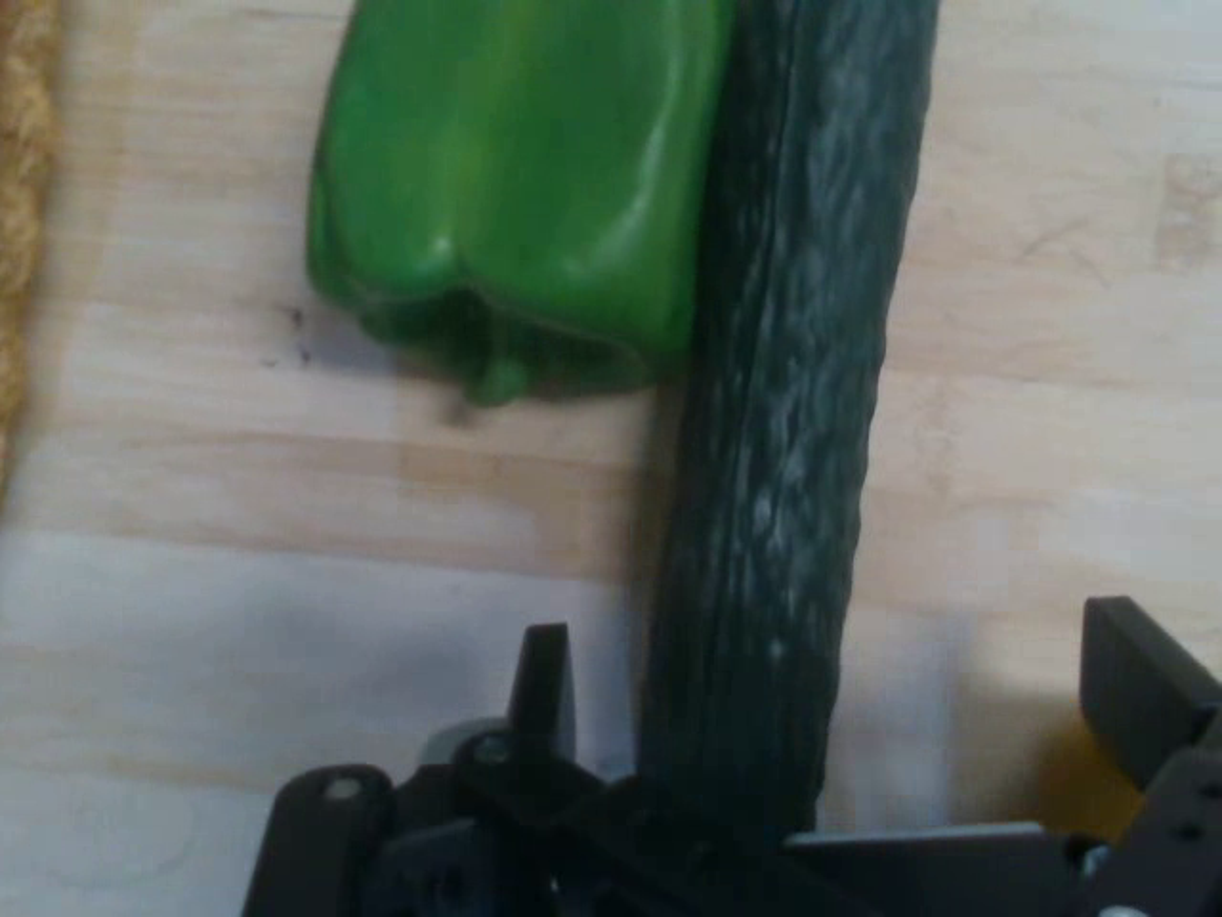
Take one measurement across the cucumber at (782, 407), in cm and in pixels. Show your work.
Real span ≈ 3.2 cm
Endpoints: (686, 392), (871, 421)
Apparent span = √((871 − 686)² + (421 − 392)²) = 187 px
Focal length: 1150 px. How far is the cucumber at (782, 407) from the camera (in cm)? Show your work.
Distance from the camera = focal length × real span ÷ apparent span = 1150 × 3.2 ÷ 187 = 19.7 cm
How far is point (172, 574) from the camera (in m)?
0.233
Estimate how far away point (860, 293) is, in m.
0.194
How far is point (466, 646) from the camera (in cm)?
22.8
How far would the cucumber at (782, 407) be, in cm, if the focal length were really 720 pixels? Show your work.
Distance from the camera = focal length × real span ÷ apparent span = 720 × 3.2 ÷ 187 = 12.3 cm
